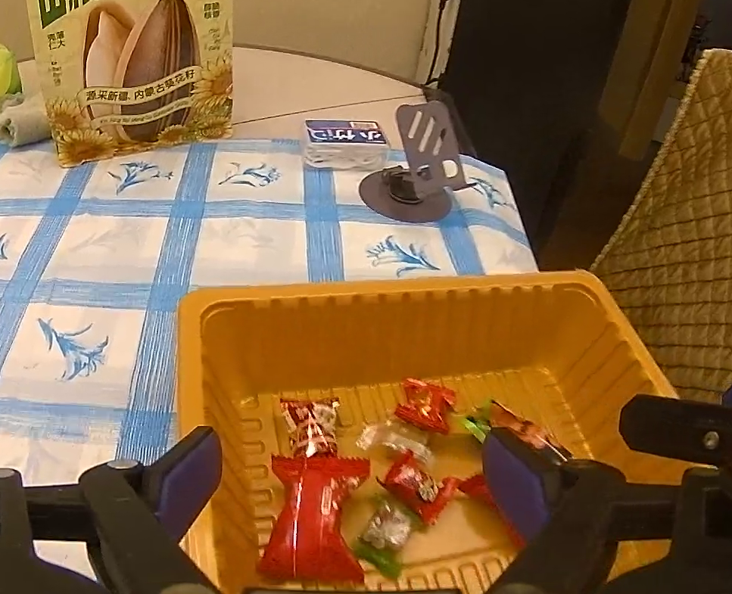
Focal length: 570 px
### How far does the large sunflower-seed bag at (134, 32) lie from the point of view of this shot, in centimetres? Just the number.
45.1

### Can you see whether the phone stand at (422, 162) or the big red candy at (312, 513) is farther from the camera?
phone stand

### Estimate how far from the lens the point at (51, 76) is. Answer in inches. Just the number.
17.0

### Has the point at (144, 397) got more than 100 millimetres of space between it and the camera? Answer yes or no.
yes

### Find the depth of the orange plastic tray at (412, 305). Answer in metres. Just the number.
0.343

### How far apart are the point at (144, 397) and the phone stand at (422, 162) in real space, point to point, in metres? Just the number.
0.302

